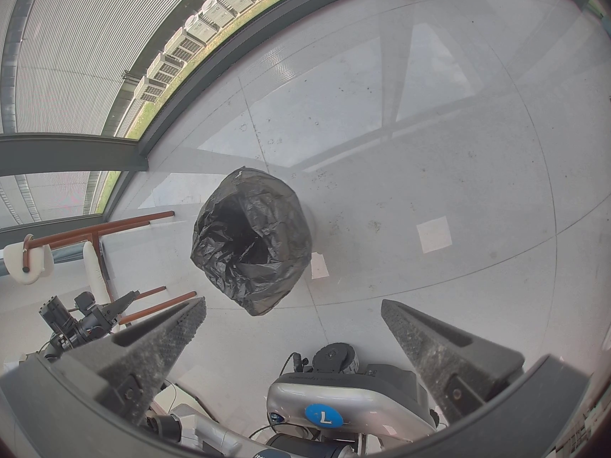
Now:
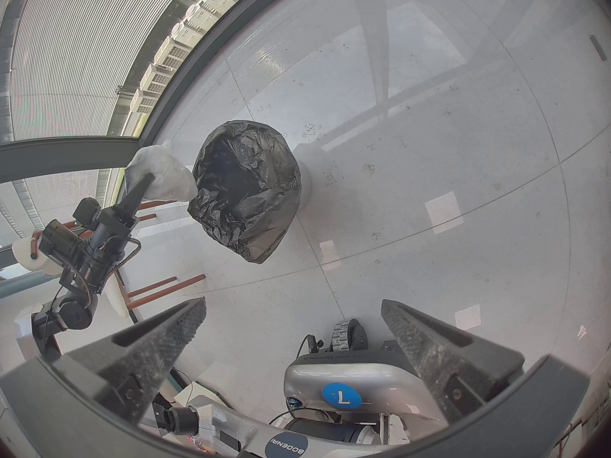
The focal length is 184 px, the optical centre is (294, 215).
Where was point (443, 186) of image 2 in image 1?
[443, 252]
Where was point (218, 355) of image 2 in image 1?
[201, 364]
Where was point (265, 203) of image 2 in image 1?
[275, 274]
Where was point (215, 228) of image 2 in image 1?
[219, 278]
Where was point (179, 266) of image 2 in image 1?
[170, 276]
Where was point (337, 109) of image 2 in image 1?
[353, 159]
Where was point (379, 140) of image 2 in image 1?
[390, 199]
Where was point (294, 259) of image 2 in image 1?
[289, 296]
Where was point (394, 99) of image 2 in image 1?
[413, 159]
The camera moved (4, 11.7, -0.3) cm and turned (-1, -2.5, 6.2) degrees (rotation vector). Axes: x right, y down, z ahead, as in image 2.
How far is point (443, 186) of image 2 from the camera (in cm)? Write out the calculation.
In image 1: (443, 252)
Lens distortion: too large to triangulate
Depth by eye ~ 37.6 cm
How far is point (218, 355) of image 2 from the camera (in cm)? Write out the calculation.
In image 1: (201, 364)
Lens distortion: too large to triangulate
Depth by eye ~ 103.3 cm
